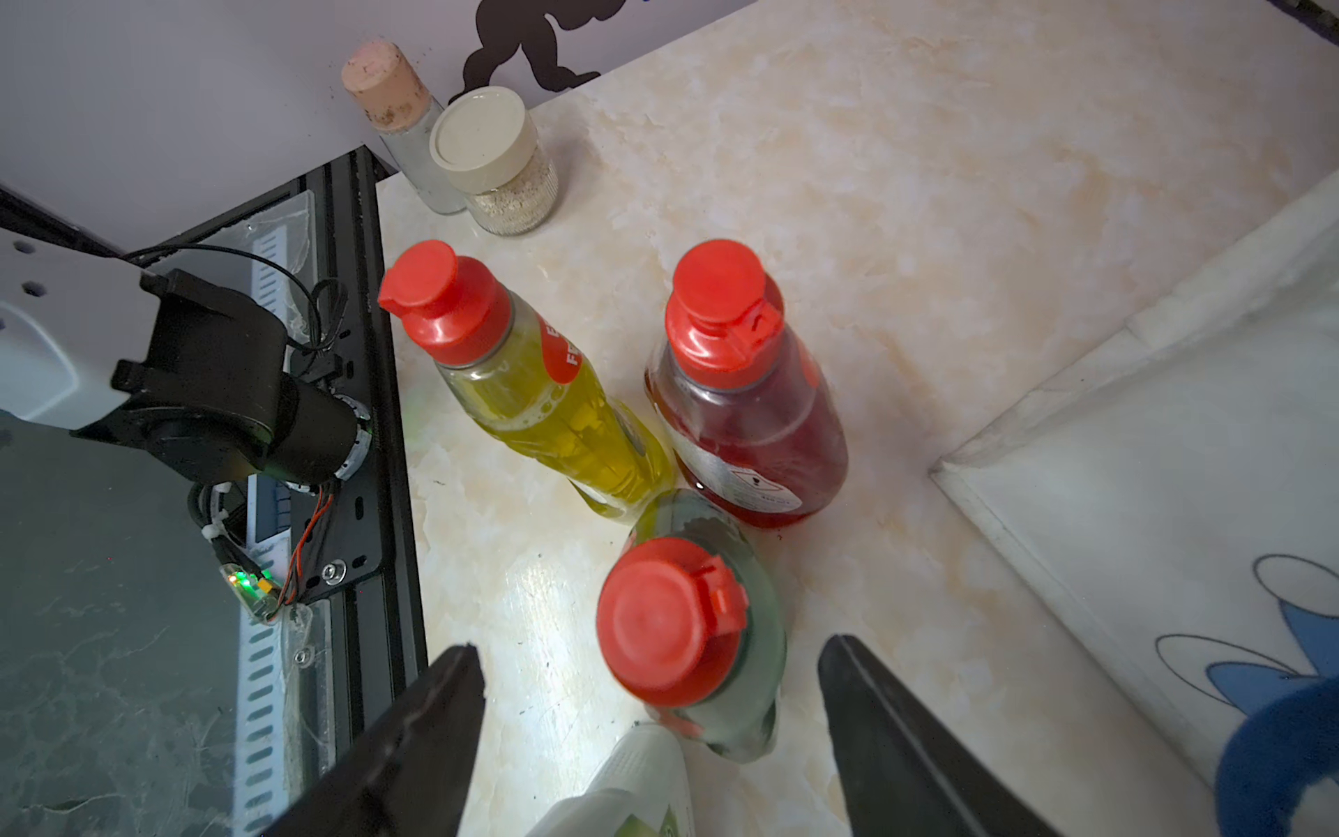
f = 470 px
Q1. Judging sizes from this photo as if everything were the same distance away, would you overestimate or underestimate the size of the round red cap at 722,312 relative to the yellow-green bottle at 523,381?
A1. overestimate

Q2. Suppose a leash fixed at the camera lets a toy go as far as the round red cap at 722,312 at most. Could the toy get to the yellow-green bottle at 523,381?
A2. no

